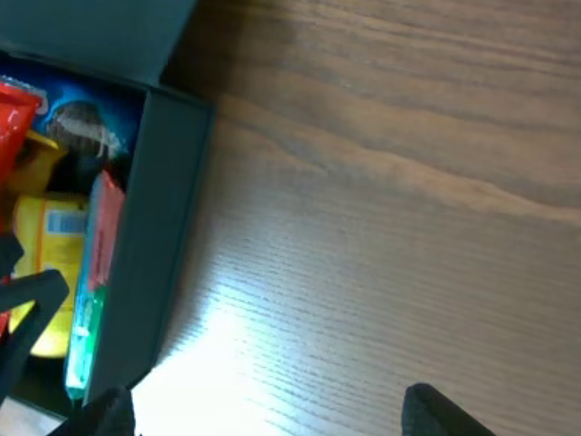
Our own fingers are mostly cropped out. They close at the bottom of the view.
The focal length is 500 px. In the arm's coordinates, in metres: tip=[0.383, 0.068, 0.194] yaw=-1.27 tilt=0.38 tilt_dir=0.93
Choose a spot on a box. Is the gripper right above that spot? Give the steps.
Box: pixel (90, 20)
Going straight down, the gripper lands at: (344, 258)
Offset right in the picture: about -0.114 m
Offset up in the picture: about 0.120 m
Picture right, in the arm's axes = (cos(yaw), sin(yaw)) = (cos(-1.27), sin(-1.27)) = (0.296, -0.955)
Picture up, in the arm's axes = (-sin(yaw), cos(yaw)) = (0.955, 0.296)
Move = offset right * picture right + offset up * picture up = -0.114 * (0.296, -0.955) + 0.120 * (0.955, 0.296) = (0.081, 0.144) m
Goal = tip + move = (0.383, 0.068) + (0.081, 0.144) = (0.464, 0.212) m
Distance to move = sqrt(0.081^2 + 0.144^2) = 0.165 m
Lined up (within 0.02 m)? 0.165 >= 0.02, so no
